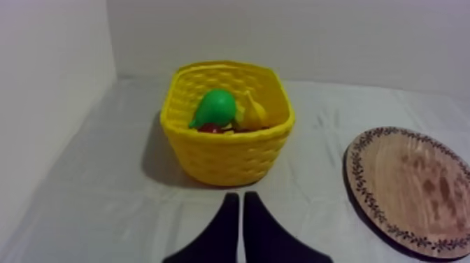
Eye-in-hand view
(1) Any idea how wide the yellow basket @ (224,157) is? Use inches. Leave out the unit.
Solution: 7.3
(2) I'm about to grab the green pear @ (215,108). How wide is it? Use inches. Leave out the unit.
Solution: 2.7
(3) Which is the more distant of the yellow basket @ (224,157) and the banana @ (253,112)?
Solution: banana
